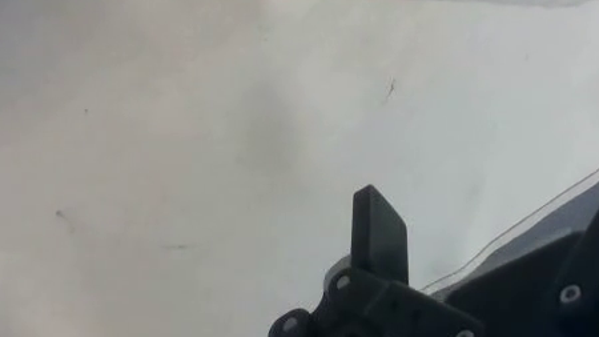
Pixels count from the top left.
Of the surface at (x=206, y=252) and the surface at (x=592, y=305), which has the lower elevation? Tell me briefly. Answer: Of the surface at (x=206, y=252) and the surface at (x=592, y=305), the surface at (x=206, y=252) is lower.
